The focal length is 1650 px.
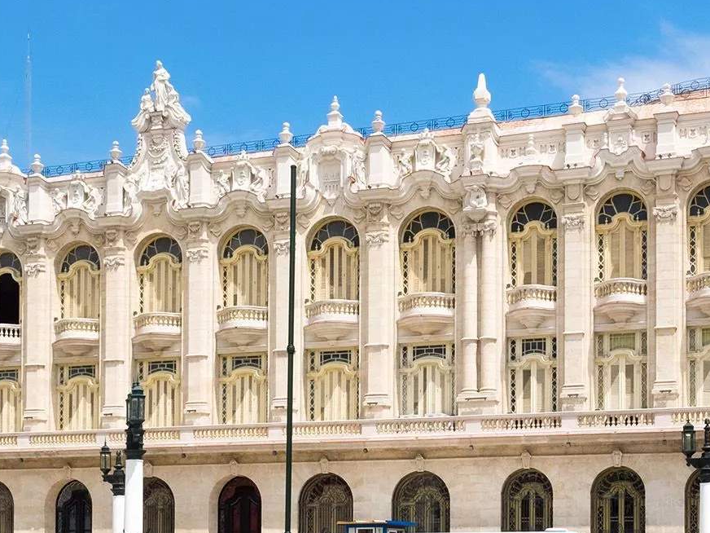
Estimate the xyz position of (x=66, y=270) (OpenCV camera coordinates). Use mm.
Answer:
(-12509, 212, 70913)

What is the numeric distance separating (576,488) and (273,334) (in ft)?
44.6

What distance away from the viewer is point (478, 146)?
62970mm

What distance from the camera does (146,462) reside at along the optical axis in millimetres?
66545

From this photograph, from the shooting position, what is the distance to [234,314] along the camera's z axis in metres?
65.9

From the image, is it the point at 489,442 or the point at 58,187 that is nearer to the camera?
the point at 489,442

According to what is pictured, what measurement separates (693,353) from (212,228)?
1992 cm

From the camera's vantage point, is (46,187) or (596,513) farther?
(46,187)

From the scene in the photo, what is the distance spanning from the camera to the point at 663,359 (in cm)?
5907

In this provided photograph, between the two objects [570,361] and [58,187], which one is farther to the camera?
[58,187]

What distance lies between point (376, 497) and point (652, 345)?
459 inches

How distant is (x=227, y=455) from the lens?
64643 millimetres

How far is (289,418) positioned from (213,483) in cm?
3404

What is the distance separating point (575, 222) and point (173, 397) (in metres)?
18.3

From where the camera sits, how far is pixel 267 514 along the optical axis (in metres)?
63.7

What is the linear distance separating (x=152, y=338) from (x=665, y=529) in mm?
22178

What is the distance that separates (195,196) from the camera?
2668 inches

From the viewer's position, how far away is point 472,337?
203 feet

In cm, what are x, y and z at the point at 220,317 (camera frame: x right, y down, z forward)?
(-543, 205, 6638)

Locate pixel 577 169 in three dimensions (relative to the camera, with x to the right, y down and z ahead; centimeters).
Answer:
(814, -358, 6111)

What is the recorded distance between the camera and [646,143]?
60872mm
